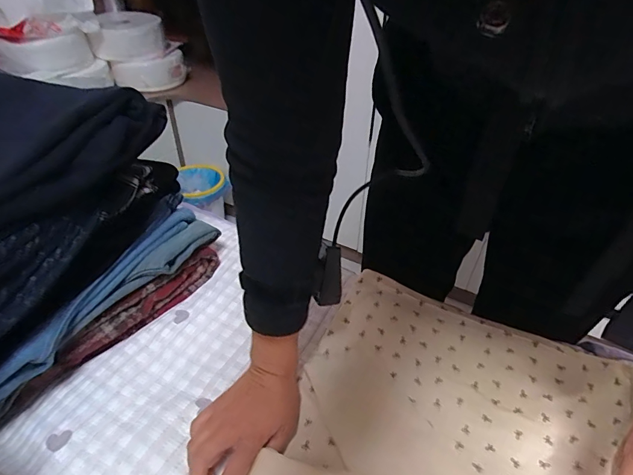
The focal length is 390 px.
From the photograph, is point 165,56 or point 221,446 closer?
point 221,446

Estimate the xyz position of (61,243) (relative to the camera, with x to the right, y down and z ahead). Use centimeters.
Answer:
(-27.6, 0.7, 43.2)

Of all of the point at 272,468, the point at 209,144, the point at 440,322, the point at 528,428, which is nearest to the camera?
the point at 272,468

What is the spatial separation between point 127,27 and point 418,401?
150.1 cm

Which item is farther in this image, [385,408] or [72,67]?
[72,67]

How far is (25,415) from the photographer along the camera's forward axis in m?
0.463

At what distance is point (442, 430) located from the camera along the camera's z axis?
0.425 metres

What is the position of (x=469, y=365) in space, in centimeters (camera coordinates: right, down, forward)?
(19.4, 16.2, 48.1)

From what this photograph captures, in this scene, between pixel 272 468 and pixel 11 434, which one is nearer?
pixel 272 468

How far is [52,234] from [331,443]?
374 millimetres

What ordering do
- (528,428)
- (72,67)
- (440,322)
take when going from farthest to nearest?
(72,67) > (440,322) > (528,428)

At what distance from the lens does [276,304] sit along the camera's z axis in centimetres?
39.7

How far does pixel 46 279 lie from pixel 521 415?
54.6 centimetres

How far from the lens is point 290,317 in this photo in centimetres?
40.1

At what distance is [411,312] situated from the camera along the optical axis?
1.766 feet

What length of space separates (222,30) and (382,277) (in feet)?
1.315

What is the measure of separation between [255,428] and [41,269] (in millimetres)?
279

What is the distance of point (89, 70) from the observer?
1.311m

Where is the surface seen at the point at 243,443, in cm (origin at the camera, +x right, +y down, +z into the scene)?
(-7.2, 20.4, 38.6)

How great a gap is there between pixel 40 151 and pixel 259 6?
0.278 metres

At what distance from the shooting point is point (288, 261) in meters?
0.389

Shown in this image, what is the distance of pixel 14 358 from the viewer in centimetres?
40.9

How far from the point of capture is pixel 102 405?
0.460m
